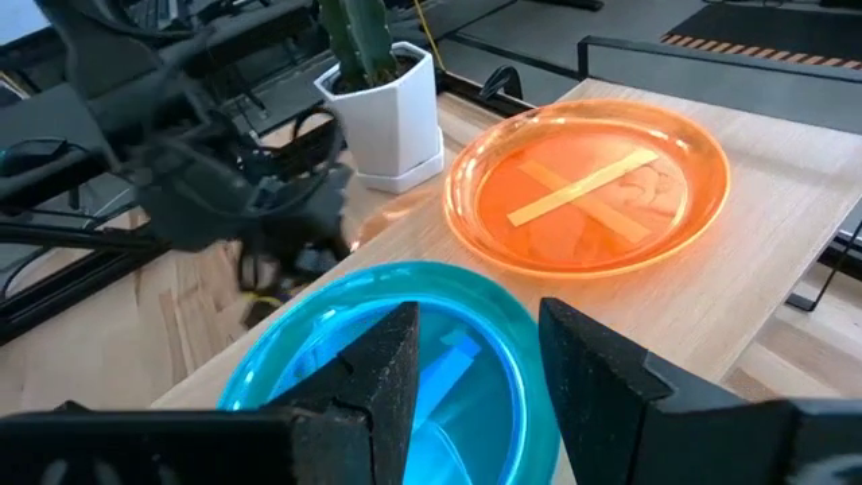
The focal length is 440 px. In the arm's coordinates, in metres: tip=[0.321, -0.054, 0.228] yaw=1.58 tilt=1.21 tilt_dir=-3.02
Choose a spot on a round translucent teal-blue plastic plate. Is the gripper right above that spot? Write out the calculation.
Round translucent teal-blue plastic plate: at (486, 435)
Going straight down, the gripper lands at: (528, 436)
Error right in the picture ≈ -0.015 m
Error up in the picture ≈ 0.004 m
Picture right, in the arm's axes = (cos(yaw), sin(yaw)) = (cos(1.58), sin(1.58)) = (-0.009, 1.000)
Picture up, in the arm's axes = (-sin(yaw), cos(yaw)) = (-1.000, -0.009)
Move = error right * picture right + error up * picture up = -0.015 * (-0.009, 1.000) + 0.004 * (-1.000, -0.009) = (-0.004, -0.015) m
Target = tip + move = (0.321, -0.054) + (-0.004, -0.015) = (0.317, -0.069) m
Distance to move = sqrt((-0.004)^2 + (-0.015)^2) = 0.016 m
Lined up (within 0.02 m)? 0.016 < 0.02, so yes
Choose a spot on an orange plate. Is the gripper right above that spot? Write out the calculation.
Orange plate: at (587, 186)
Going straight down, the gripper lands at: (528, 436)
Error right in the picture ≈ 0.054 m
Error up in the picture ≈ 0.147 m
Picture right, in the arm's axes = (cos(yaw), sin(yaw)) = (cos(1.58), sin(1.58)) = (-0.009, 1.000)
Picture up, in the arm's axes = (-sin(yaw), cos(yaw)) = (-1.000, -0.009)
Move = error right * picture right + error up * picture up = 0.054 * (-0.009, 1.000) + 0.147 * (-1.000, -0.009) = (-0.147, 0.053) m
Target = tip + move = (0.321, -0.054) + (-0.147, 0.053) = (0.174, -0.001) m
Distance to move = sqrt((-0.147)^2 + 0.053^2) = 0.156 m
Lined up (within 0.02 m)? 0.156 >= 0.02, so no
